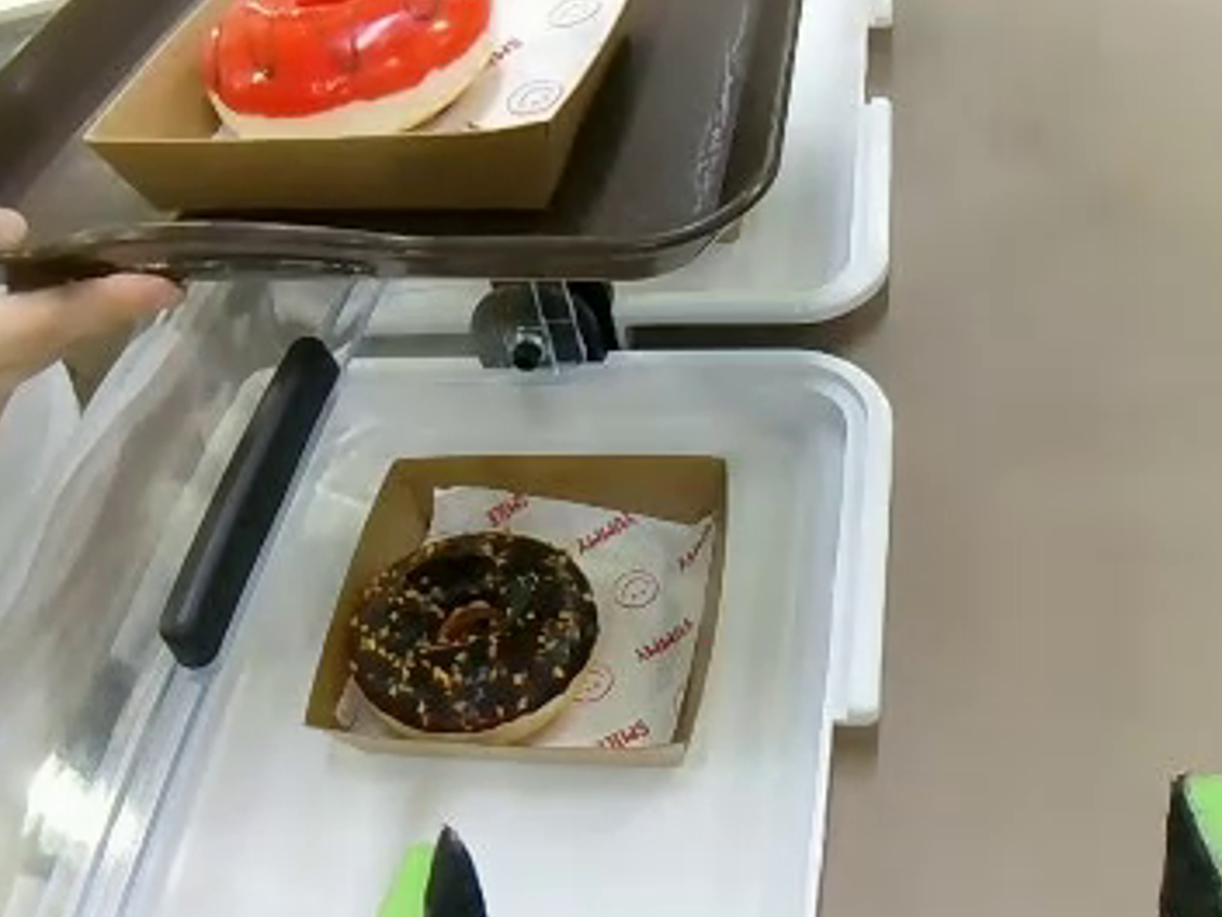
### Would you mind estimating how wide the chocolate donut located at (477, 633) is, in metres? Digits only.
0.091

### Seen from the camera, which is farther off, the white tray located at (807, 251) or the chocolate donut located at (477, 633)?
white tray

